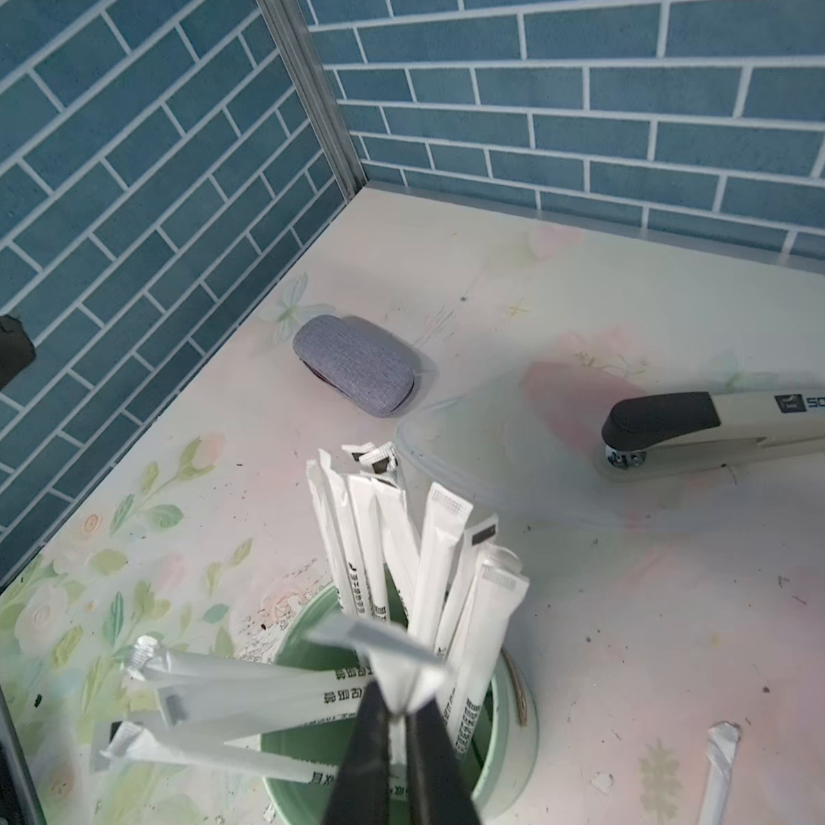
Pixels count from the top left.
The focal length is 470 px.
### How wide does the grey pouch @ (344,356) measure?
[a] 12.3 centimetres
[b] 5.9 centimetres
b

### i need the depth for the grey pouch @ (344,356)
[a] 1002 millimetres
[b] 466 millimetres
b

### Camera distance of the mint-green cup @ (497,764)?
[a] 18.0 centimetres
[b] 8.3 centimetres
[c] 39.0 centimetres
a

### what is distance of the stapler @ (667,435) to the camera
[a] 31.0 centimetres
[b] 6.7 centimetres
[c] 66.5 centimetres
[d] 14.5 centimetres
a

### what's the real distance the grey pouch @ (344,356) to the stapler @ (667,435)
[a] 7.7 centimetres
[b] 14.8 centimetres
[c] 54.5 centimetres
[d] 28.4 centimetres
d

